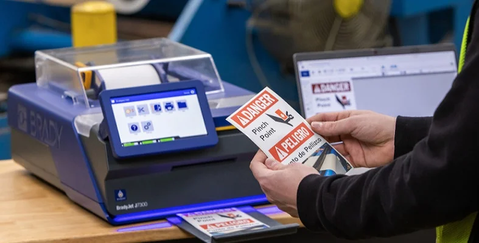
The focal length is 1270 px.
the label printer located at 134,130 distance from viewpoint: 2.200 m
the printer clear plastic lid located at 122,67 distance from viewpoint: 2.384 m
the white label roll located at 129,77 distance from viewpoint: 2.363 m
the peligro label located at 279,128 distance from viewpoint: 2.006 m
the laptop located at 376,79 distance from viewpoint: 2.468 m
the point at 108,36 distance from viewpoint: 3.183 m
